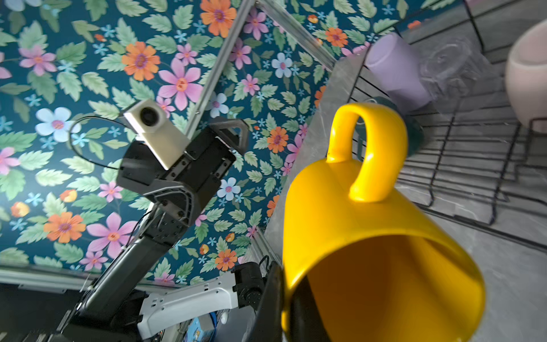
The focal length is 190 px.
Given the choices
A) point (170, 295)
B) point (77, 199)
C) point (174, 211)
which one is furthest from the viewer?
point (77, 199)

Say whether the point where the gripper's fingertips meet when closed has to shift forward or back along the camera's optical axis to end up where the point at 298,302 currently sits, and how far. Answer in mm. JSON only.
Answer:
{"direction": "back", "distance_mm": 26}

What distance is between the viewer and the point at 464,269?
0.261 ft

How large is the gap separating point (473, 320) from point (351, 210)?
0.220 feet

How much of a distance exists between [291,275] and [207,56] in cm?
75.1

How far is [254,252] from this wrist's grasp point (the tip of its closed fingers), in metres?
0.716

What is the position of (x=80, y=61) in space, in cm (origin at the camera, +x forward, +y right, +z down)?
(53.4, -57.6, -26.8)

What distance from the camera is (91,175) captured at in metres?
0.578

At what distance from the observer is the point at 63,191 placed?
21.93 inches

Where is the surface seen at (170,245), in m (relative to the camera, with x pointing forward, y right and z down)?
(0.343, -0.208, 0.135)

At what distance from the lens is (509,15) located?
0.333 meters

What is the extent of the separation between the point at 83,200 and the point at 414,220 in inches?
32.98

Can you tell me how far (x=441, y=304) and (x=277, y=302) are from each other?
0.281 ft

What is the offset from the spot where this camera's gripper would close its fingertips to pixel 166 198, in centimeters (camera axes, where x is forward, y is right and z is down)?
(13.6, -14.3, -1.3)

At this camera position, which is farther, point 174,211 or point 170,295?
point 170,295

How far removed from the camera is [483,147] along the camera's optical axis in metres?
0.296

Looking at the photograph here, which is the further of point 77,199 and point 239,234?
point 239,234

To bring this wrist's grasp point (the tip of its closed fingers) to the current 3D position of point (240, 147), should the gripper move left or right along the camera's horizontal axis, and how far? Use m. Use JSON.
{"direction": "left", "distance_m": 0.066}

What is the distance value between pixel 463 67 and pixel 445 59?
0.029 m

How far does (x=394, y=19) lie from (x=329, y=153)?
62.1 cm

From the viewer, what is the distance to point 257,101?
75.3cm

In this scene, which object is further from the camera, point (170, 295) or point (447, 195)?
point (170, 295)

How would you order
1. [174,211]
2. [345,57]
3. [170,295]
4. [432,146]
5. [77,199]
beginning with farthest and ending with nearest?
1. [345,57]
2. [77,199]
3. [170,295]
4. [432,146]
5. [174,211]

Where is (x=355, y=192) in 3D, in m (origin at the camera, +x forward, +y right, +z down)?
(0.083, 0.030, 0.011)

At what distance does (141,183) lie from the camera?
30.2 centimetres

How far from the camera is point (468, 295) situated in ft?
0.266

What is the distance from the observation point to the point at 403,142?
0.073m
